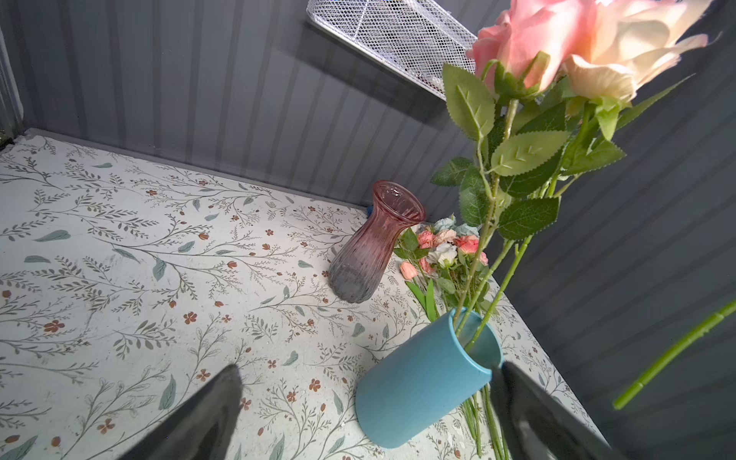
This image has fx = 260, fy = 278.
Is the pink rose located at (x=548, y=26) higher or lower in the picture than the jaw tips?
Higher

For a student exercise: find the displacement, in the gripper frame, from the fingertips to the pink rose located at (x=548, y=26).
Right by 11.5 cm, up by 12.2 cm, forward by 13.6 cm

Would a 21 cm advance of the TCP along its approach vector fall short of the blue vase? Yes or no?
No

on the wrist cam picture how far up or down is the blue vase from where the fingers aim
Down by 17.8 cm

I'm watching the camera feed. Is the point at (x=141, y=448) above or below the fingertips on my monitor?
Below

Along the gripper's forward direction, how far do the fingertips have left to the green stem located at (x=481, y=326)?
15.3 cm

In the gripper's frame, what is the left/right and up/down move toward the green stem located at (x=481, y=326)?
Right by 13.1 cm, down by 13.5 cm

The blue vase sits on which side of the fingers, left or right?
Right

